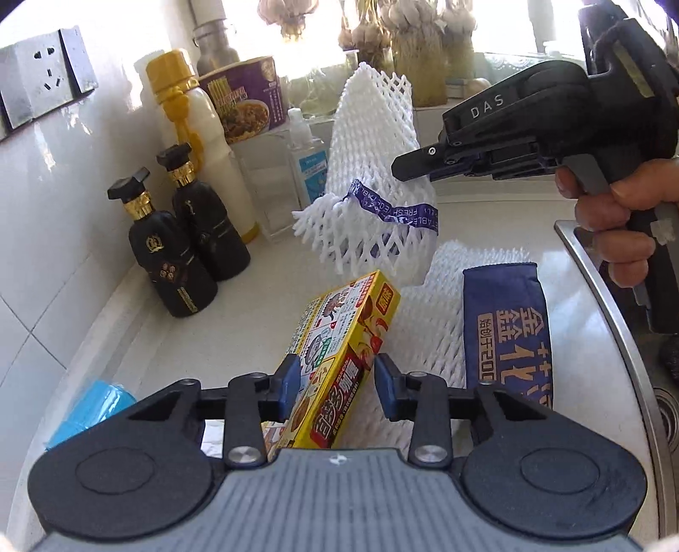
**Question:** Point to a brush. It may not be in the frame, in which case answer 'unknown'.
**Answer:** unknown

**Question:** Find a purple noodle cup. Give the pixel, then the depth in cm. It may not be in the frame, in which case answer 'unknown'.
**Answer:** x=250, y=98, 31 cm

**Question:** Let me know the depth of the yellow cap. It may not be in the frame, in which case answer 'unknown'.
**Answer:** The depth is 22 cm.

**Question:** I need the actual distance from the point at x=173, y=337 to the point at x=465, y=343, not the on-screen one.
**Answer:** Around 25 cm.

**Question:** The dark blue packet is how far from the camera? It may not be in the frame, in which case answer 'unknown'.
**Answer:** Around 16 cm.

